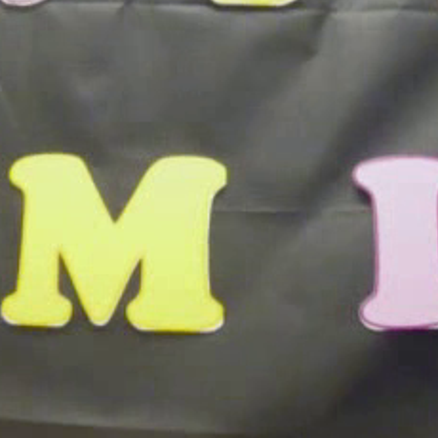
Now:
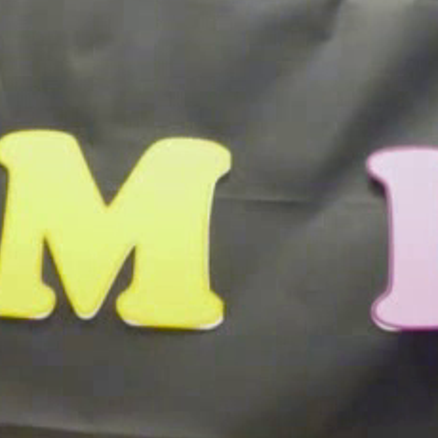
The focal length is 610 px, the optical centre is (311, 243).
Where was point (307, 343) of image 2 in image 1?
[301, 343]
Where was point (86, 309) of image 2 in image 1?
[100, 317]
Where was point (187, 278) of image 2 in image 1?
[190, 286]
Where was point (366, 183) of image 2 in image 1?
[354, 193]
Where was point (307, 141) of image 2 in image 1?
[298, 154]
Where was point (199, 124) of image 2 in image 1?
[196, 142]
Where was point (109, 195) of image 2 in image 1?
[116, 212]
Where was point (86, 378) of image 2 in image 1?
[102, 378]
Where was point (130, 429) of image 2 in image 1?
[143, 424]
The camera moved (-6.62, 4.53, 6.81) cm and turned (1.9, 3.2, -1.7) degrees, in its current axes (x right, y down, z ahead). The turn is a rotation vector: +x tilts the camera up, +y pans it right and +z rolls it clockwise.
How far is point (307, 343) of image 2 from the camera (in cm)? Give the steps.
In image 1: (301, 343)
Lens distortion: too large to triangulate
Estimated depth: about 85.2 cm
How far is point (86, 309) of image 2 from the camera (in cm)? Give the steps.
In image 1: (100, 317)
Lens distortion: too large to triangulate
Estimated depth: about 82.3 cm
